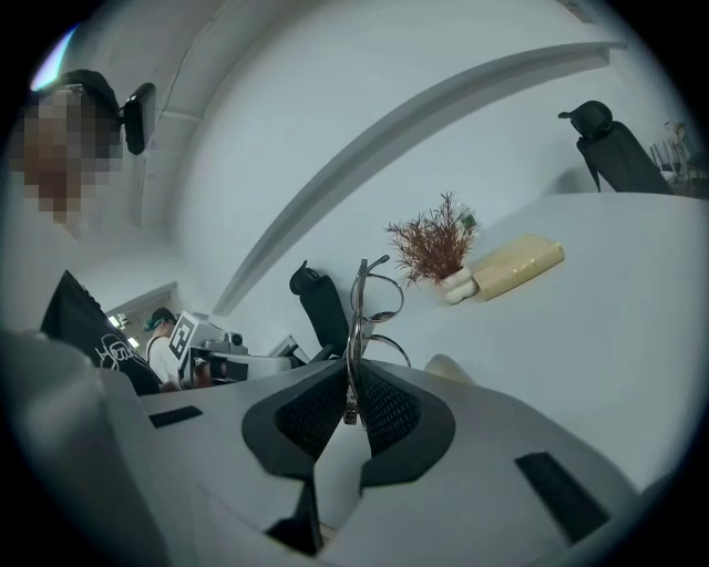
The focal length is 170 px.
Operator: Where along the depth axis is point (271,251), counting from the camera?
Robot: Around 122.8 cm.
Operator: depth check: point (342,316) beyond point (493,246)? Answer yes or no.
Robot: Yes.
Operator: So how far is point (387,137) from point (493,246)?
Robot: Around 74.7 cm.
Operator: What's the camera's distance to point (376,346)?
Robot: Around 46.6 cm.
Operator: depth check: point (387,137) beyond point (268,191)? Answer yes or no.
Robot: No.
